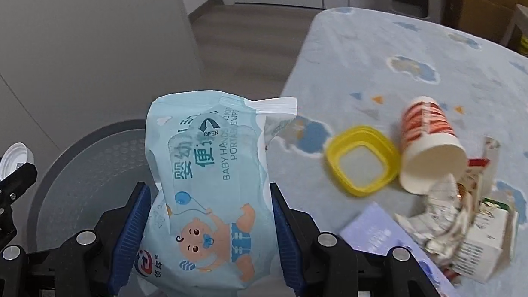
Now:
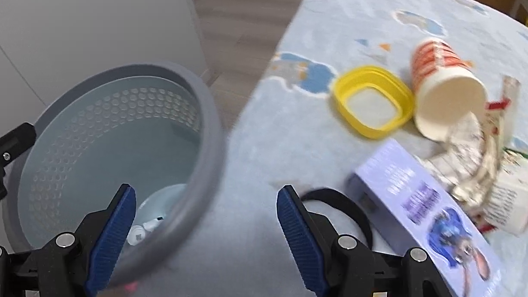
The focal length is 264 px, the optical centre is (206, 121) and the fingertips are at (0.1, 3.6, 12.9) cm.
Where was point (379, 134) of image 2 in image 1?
[365, 193]
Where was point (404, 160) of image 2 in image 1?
[384, 222]
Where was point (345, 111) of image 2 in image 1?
[336, 171]
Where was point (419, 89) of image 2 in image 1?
[405, 151]
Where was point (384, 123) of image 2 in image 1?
[371, 182]
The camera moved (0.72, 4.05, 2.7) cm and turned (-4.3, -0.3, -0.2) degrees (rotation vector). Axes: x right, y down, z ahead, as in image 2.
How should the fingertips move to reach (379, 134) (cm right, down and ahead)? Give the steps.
In image 1: (365, 193)
Lens distortion: too large to triangulate
Depth ≈ 18.1 cm
Right of the camera ≈ 14.0 cm
Down from the camera ≈ 1.0 cm
Offset = (right, down, depth) - fingertips = (14.0, 1.0, 18.1) - (0.1, 3.6, 12.9) = (13.9, -2.6, 5.2) cm
Between the fingers? no
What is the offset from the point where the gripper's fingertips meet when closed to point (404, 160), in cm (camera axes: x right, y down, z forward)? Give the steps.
In image 1: (384, 222)
Lens distortion: too large to triangulate
Depth ≈ 13.7 cm
Right of the camera ≈ 13.1 cm
Down from the camera ≈ 2.6 cm
Offset = (right, down, depth) - fingertips = (13.1, 2.6, 13.7) - (0.1, 3.6, 12.9) = (13.0, -1.0, 0.8) cm
Between the fingers? no
